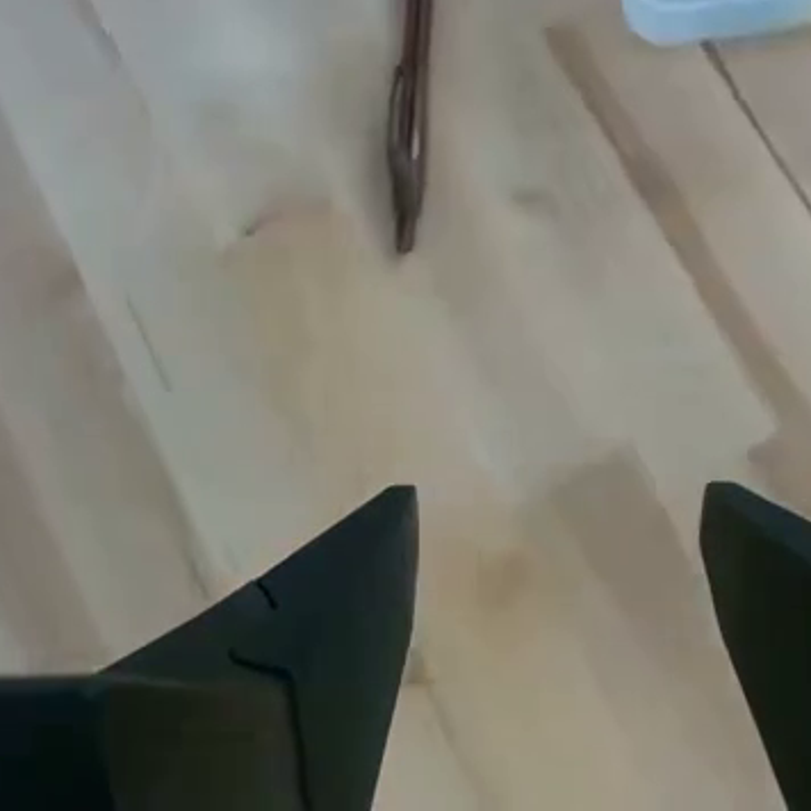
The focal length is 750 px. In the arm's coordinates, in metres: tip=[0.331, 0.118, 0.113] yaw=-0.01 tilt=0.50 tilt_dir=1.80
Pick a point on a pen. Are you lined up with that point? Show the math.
Pen: pixel (408, 117)
Spot straight below the gripper: (595, 509)
Gap right in the image ≈ -0.060 m
Gap up in the image ≈ 0.130 m
Image right, in the arm's axes = (cos(yaw), sin(yaw)) = (cos(-0.01), sin(-0.01)) = (1.000, -0.010)
Image up, in the arm's axes = (-sin(yaw), cos(yaw)) = (0.010, 1.000)
Move = gap right × image right + gap up × image up = -0.060 × (1.000, -0.010) + 0.130 × (0.010, 1.000) = (-0.059, 0.131) m
New position = tip + move = (0.331, 0.118) + (-0.059, 0.131) = (0.272, 0.249) m
Length of the move = √((-0.059)² + 0.131²) = 0.144 m
Lined up (within 0.02 m)? 0.144 ≥ 0.02, so no
